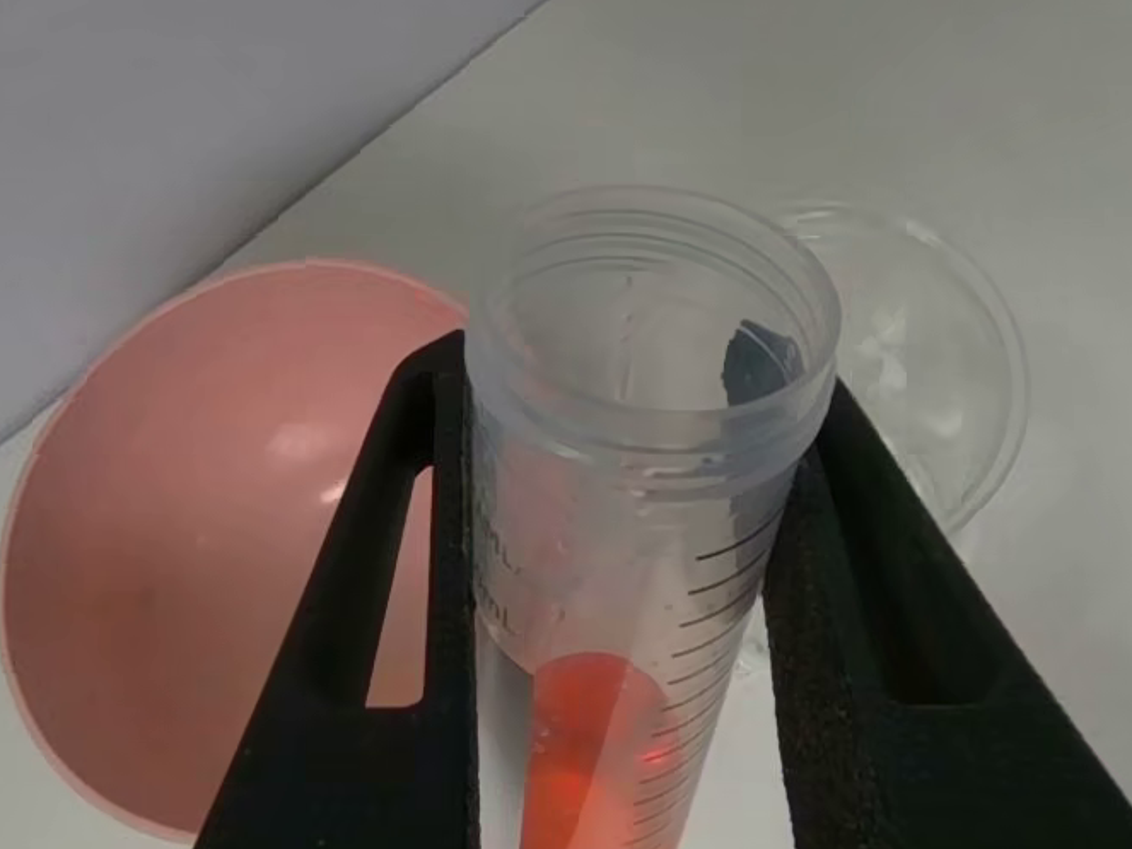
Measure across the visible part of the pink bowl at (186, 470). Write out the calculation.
Physical size ≈ 14.1 cm
Opposite edges: (53, 758), (313, 260)
Size in the image = √((313 - 53)² + (758 - 260)²) = 562 px
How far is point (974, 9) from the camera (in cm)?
36.8
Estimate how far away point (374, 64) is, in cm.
38.4
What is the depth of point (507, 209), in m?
0.382
